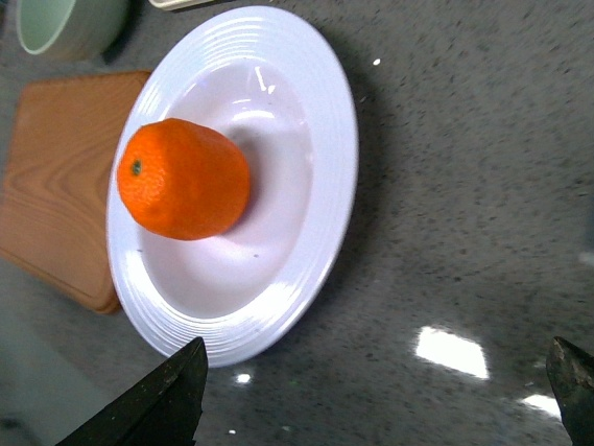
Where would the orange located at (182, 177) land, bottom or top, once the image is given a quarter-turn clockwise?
Top.
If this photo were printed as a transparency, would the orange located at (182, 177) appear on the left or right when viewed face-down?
Right.
